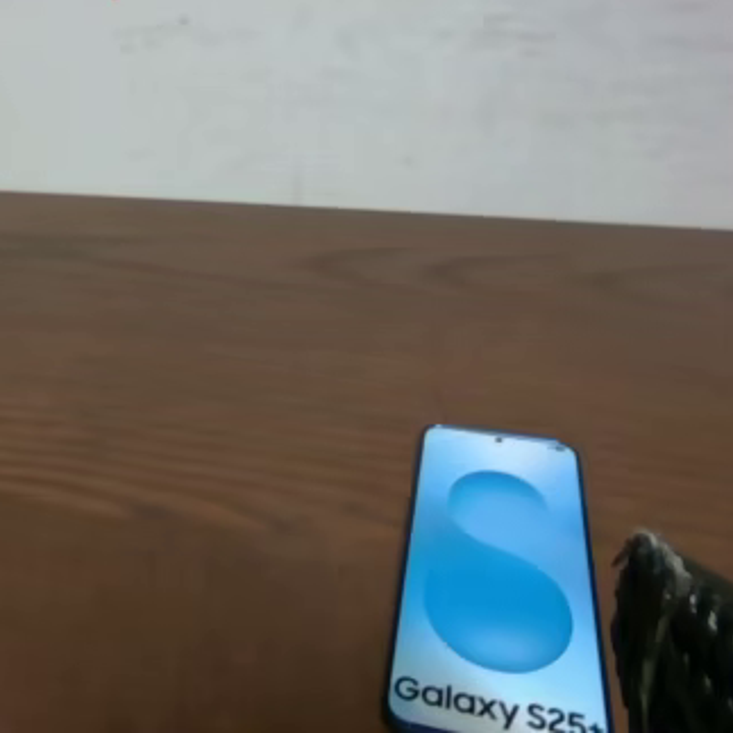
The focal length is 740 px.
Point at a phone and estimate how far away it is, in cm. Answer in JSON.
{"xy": [495, 668], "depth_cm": 25.8}
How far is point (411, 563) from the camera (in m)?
0.30
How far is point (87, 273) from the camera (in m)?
0.52
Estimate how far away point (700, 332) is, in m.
0.45
